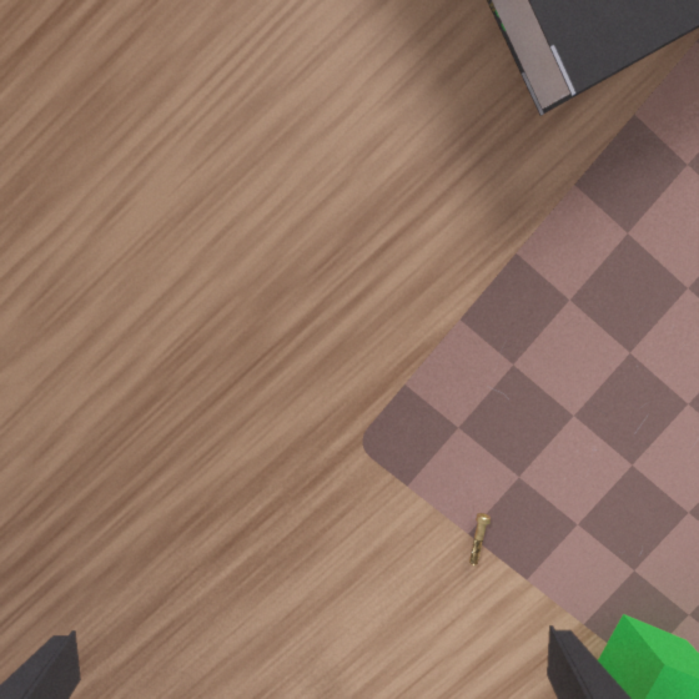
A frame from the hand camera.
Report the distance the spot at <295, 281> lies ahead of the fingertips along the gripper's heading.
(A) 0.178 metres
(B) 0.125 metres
B

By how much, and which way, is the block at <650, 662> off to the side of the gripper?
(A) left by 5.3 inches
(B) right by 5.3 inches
B

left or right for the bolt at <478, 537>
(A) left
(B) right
B

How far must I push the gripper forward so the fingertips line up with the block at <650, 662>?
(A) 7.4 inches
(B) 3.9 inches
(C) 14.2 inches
B

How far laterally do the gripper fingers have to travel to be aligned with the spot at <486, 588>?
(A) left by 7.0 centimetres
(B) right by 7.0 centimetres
B

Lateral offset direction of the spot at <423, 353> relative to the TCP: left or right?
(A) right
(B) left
A

